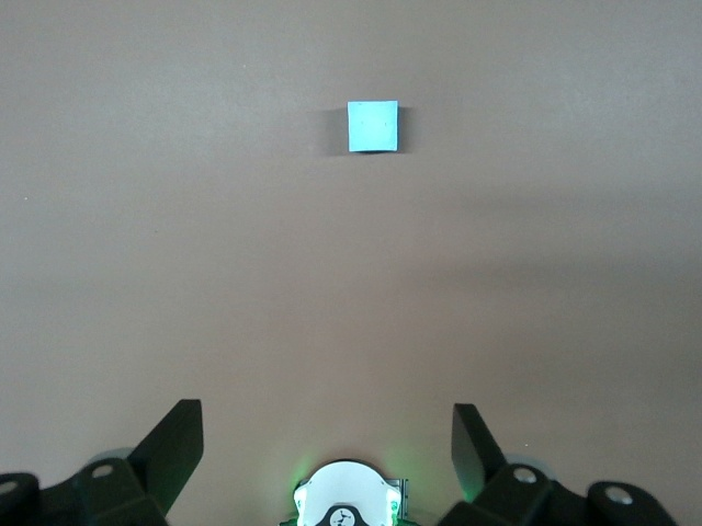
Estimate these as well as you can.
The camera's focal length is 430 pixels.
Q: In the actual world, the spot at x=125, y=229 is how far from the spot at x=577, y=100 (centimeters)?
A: Approx. 66.5 cm
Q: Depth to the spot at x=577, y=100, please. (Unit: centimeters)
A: Approx. 56.3 cm
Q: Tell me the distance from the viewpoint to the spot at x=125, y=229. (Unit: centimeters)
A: Approx. 63.2 cm
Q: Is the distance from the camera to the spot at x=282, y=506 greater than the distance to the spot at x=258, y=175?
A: Yep
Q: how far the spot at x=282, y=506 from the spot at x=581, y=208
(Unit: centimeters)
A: Approx. 70.7 cm
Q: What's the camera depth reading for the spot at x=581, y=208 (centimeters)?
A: Approx. 60.1 cm
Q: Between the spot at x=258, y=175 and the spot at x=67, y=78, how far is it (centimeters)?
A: Approx. 28.7 cm
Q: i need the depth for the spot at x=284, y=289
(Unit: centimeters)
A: Approx. 65.0 cm
